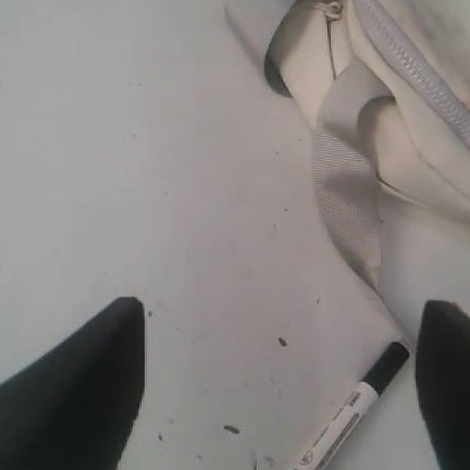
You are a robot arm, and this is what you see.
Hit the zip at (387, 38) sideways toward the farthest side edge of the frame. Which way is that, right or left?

left

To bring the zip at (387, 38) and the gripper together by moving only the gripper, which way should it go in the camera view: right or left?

right

